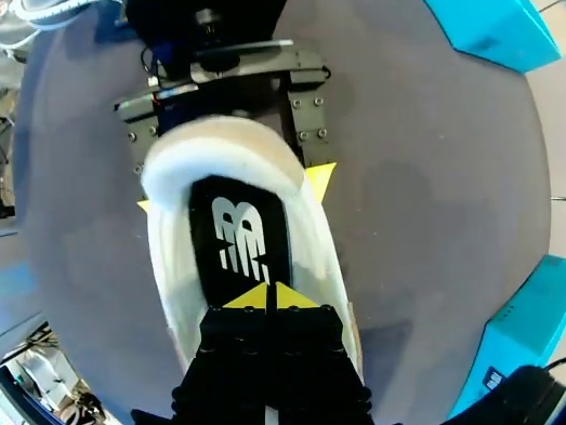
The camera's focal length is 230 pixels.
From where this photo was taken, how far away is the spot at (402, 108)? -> Along the camera's viewing axis, the spot at (402, 108) is 178 millimeters out.
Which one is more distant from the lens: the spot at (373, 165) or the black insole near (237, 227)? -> Looking at the spot at (373, 165) and the black insole near (237, 227), the one further back is the spot at (373, 165).
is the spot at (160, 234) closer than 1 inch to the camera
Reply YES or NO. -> NO.
